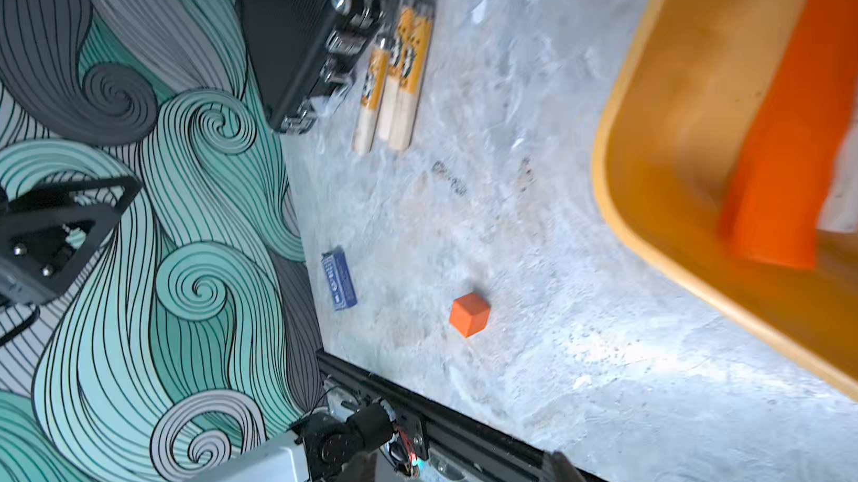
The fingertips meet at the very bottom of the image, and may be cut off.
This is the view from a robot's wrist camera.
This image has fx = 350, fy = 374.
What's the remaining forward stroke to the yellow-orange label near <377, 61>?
I'd say 40.2 cm.
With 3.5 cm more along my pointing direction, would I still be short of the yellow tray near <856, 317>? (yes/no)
yes
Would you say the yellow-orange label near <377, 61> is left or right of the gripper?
The answer is left.
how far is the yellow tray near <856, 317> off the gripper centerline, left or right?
19.7 cm right to line up with the yellow tray near <856, 317>.
